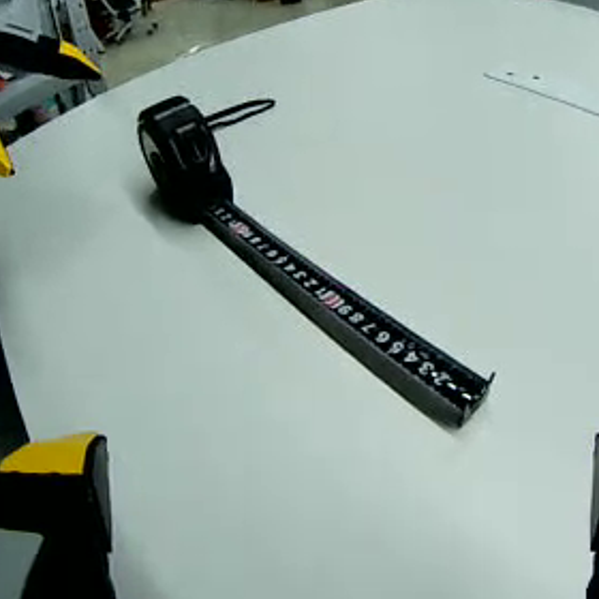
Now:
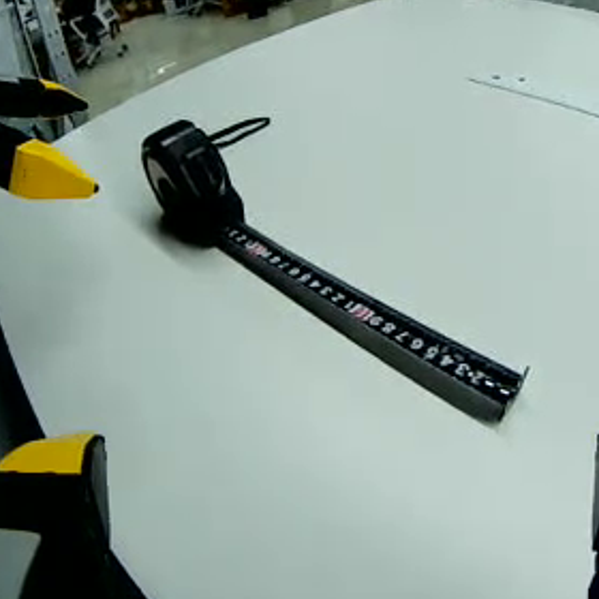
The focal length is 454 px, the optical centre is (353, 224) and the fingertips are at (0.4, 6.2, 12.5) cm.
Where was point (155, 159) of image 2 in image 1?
[148, 132]
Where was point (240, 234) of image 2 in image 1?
[225, 212]
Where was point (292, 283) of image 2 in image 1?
[268, 265]
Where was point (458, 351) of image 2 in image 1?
[424, 349]
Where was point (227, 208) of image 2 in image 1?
[216, 186]
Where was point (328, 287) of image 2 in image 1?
[302, 272]
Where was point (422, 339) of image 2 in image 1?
[389, 332]
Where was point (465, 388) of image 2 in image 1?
[426, 388]
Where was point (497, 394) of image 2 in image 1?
[458, 398]
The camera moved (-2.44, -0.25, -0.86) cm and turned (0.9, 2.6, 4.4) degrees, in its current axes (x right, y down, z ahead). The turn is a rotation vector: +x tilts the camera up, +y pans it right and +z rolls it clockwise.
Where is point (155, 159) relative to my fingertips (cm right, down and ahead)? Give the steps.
Same point in image 1: (148, 132)
Lens distortion: too large to triangulate
Depth by eye ≈ 31.1 cm
Right of the camera ≈ -14.7 cm
Down from the camera ≈ -4.8 cm
Offset = (right, down, depth) − fingertips = (-14.7, -4.8, 31.1) − (0.4, 6.2, 12.5) = (-15.1, -11.0, 18.6) cm
Between the fingers? no
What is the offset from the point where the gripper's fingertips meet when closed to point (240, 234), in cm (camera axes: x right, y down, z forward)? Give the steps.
Same point in image 1: (225, 212)
Lens distortion: small
With the camera's turn undone = (225, 212) rotated by (-0.9, -2.6, -4.4) degrees = (202, 230)
Disparity in x = 202 − 240 = -38 px
Pixels from centre = 202 − 353 = -151 px
Depth = (focal length × move right − pixels from centre × move ahead) ÷ disparity = (454 × (-2.44) − (-151) × (-0.86)) ÷ (-38) = (-1107.76 − 129.86) ÷ (-38) = -1237.62 ÷ (-38) = 32.6 cm
Right of the camera ≈ -8.3 cm
Down from the camera ≈ 0.7 cm
Offset = (right, down, depth) − fingertips = (-8.3, 0.7, 32.6) − (0.4, 6.2, 12.5) = (-8.7, -5.5, 20.1) cm
Between the fingers? no
